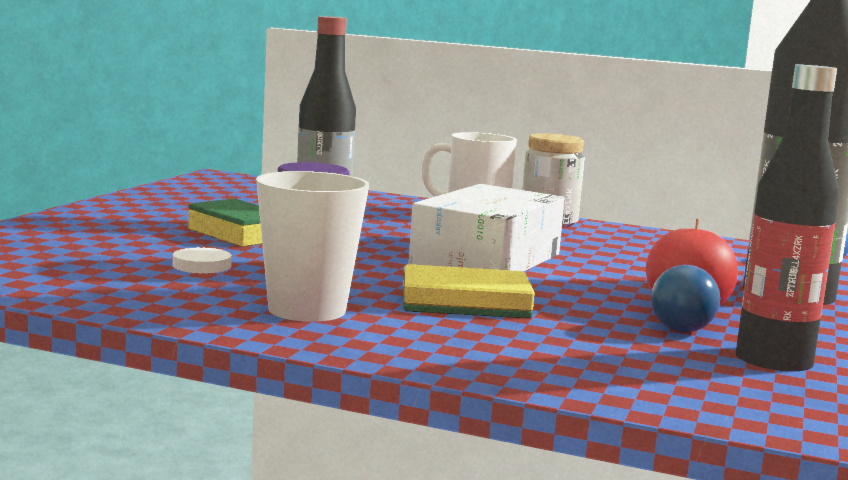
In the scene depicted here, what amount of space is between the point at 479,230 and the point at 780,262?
307mm

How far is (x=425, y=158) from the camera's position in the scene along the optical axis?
136.3cm

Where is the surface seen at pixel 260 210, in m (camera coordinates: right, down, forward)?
(-0.132, -0.024, 0.907)

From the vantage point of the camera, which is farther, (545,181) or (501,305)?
(545,181)

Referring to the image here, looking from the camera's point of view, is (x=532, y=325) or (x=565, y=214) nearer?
(x=532, y=325)

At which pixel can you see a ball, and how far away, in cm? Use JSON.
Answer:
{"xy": [685, 298], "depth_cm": 92.2}

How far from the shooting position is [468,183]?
1318 millimetres

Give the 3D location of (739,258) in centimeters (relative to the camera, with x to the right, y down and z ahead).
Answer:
(34.8, 2.0, 124.3)

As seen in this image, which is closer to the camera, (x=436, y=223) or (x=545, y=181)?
(x=436, y=223)

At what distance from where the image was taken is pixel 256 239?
114.9 cm

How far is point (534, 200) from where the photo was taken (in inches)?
45.47

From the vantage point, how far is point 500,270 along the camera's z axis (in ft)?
3.35

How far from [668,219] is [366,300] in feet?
2.32

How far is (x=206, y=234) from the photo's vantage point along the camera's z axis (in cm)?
117.7

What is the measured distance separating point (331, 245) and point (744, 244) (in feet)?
2.02

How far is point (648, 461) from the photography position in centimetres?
73.9

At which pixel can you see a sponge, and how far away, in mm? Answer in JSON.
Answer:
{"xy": [227, 221], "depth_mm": 1151}

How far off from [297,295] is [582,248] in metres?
0.44

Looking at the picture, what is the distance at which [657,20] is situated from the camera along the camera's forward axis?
5204mm
